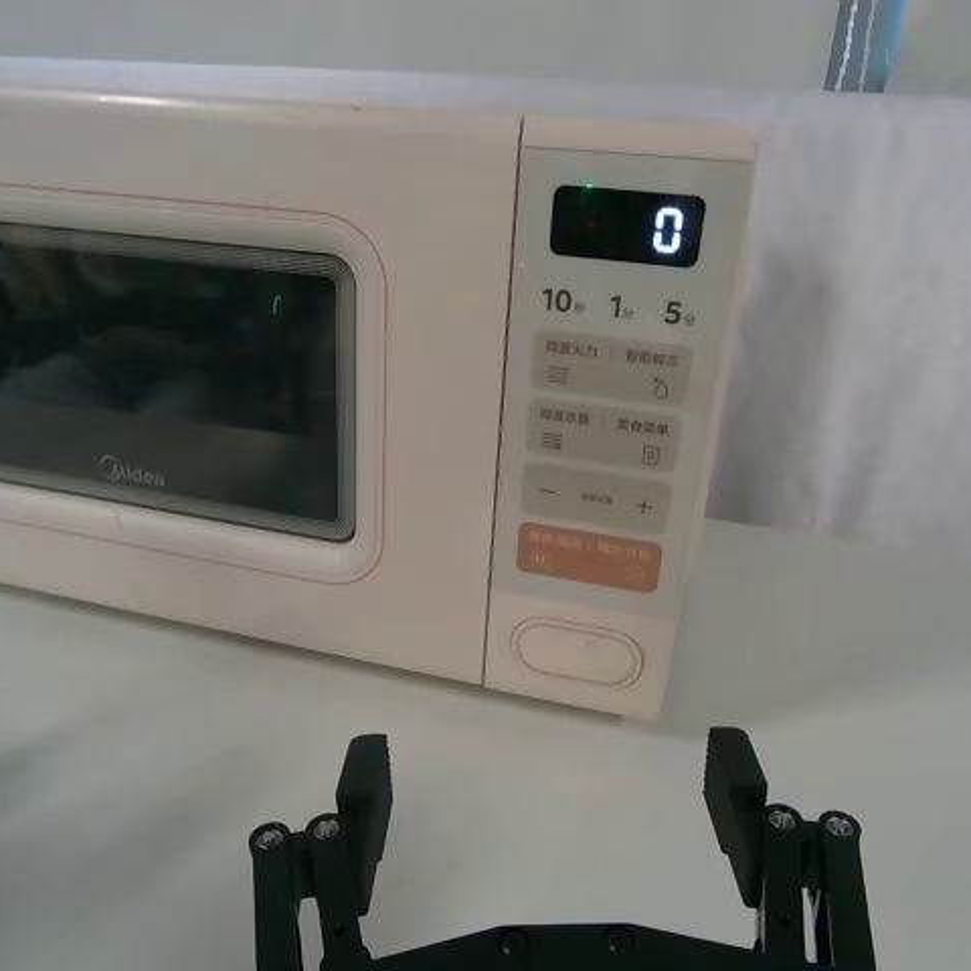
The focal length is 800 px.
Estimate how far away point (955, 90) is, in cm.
61.4
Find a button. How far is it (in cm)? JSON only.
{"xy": [577, 650], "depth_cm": 34.5}
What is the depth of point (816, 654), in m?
0.44
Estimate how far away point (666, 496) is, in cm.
31.1
